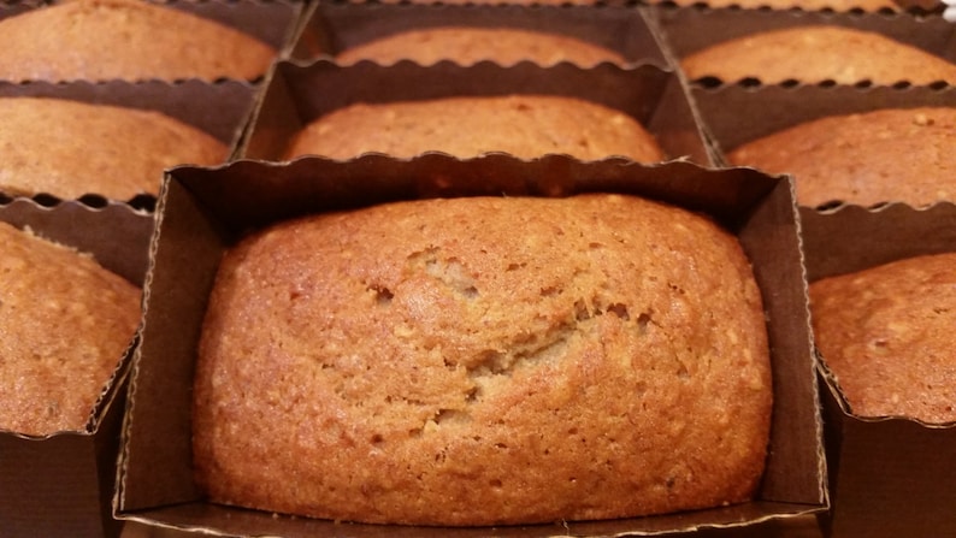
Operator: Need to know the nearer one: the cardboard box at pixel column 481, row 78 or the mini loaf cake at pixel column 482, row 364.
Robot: The mini loaf cake
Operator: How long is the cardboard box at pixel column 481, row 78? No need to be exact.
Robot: 6 in
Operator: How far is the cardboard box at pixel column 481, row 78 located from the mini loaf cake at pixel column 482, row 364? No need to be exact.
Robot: 5 in
